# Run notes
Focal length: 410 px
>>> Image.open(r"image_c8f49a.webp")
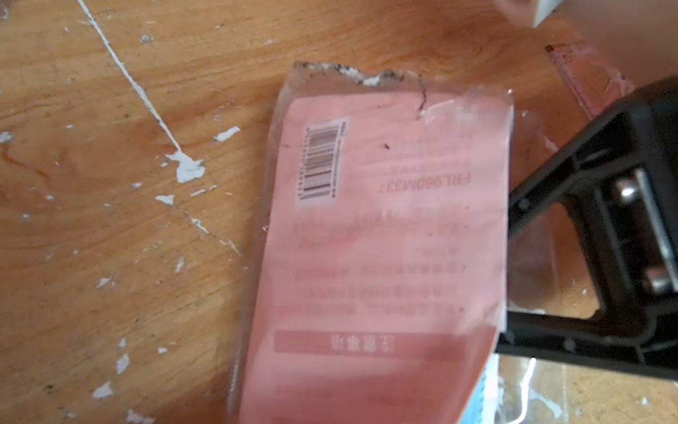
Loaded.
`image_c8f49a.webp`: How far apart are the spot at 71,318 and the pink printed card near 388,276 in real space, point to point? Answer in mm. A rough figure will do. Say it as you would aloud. Ninety-nine millimetres.
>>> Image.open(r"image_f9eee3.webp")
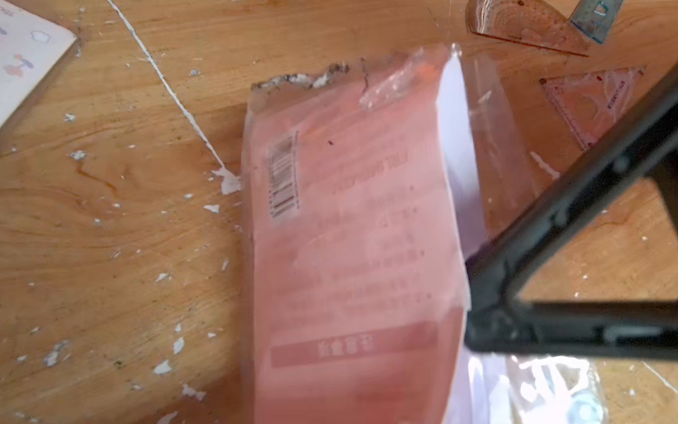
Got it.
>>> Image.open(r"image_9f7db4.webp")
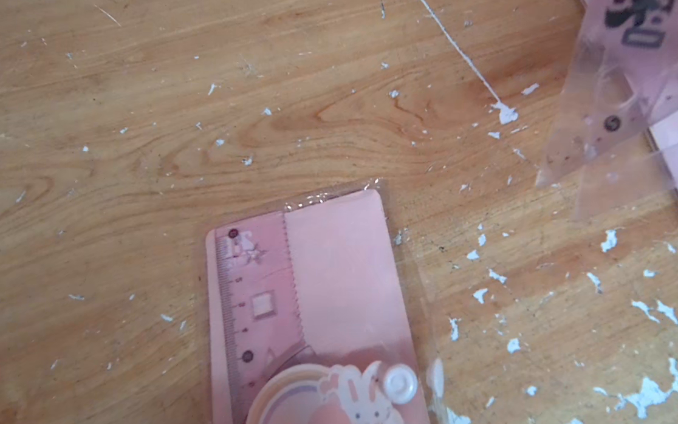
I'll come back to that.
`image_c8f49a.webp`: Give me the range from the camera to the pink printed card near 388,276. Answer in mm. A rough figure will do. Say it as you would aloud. One hundred thirteen millimetres.
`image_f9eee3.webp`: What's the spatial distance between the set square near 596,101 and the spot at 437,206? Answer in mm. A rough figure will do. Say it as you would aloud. Two hundred twenty-nine millimetres.
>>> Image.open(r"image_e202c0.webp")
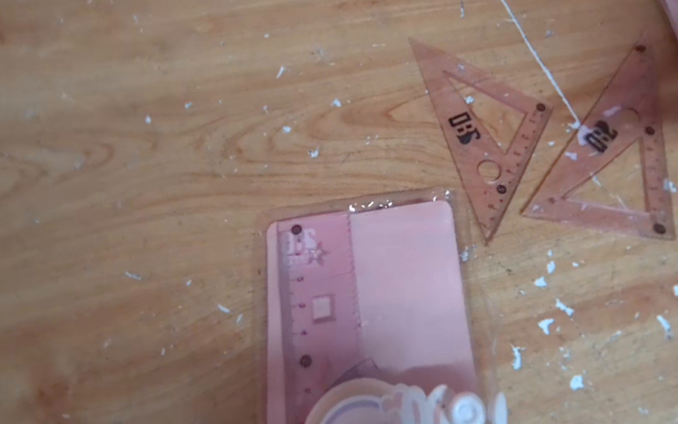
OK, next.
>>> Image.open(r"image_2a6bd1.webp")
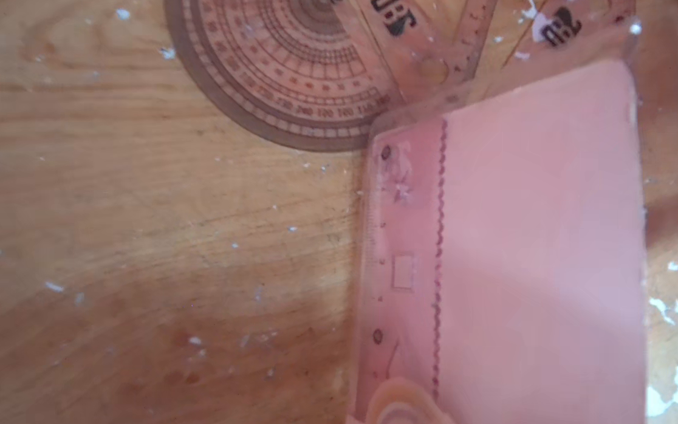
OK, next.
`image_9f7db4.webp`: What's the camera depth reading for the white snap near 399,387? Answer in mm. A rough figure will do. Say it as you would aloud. One hundred forty-eight millimetres.
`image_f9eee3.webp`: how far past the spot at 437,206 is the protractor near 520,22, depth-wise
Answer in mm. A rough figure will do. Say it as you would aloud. One hundred eighty-three millimetres.
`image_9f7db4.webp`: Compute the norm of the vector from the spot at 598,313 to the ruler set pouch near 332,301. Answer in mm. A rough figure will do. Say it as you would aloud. One hundred nine millimetres.
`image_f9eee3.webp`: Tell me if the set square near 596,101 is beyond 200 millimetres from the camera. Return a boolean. True
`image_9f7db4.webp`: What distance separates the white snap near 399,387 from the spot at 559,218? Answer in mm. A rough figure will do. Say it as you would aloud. Ninety-nine millimetres.
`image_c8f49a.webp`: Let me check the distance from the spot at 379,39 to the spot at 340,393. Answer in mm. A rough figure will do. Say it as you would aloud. One hundred sixty-seven millimetres.
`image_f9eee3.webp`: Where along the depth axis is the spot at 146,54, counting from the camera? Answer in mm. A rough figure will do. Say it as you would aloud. Two hundred fourteen millimetres.
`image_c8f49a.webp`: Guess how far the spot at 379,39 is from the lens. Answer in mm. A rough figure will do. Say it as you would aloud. Two hundred fourteen millimetres.
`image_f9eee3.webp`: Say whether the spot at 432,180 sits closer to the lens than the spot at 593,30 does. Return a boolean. True
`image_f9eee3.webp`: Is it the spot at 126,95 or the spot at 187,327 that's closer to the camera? The spot at 187,327.
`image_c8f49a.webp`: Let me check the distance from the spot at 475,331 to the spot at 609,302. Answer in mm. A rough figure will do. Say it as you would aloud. Thirty-nine millimetres.
